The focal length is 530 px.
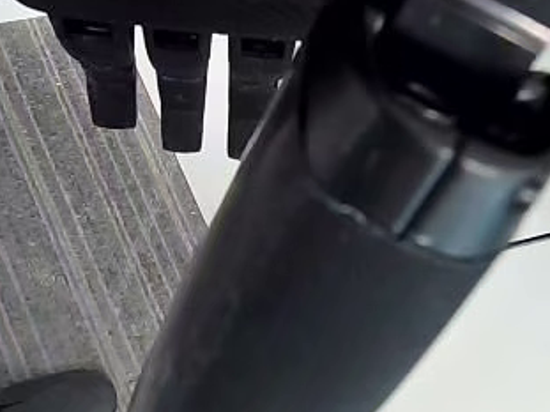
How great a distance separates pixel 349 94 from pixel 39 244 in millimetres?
621

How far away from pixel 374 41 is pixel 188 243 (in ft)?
2.069

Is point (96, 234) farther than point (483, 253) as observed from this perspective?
Yes

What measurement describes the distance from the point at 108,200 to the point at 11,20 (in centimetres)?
25.0

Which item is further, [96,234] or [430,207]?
[96,234]

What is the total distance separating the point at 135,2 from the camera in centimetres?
7.1

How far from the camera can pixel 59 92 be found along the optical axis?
25.40 inches

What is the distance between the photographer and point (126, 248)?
641mm

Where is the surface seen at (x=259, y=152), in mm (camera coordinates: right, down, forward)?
(-2, -6, 62)

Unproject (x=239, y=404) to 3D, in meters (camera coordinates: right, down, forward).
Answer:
(-0.005, 0.026, 0.072)

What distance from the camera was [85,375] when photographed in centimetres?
59.8

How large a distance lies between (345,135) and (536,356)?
25.8cm

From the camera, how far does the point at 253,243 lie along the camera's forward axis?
0.063 meters

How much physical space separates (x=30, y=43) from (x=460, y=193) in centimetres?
69.9

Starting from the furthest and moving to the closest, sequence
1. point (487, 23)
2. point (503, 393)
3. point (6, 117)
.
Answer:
point (6, 117) → point (503, 393) → point (487, 23)

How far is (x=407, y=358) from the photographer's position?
0.067m

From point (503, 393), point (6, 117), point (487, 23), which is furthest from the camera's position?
point (6, 117)

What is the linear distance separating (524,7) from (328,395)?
0.049 metres

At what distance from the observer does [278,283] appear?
2.48 inches

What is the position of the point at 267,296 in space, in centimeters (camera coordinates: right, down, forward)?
(-0.1, 1.0, 6.4)

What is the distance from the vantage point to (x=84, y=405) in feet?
1.908

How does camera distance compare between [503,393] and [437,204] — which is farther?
[503,393]

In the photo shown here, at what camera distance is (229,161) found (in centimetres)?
53.8
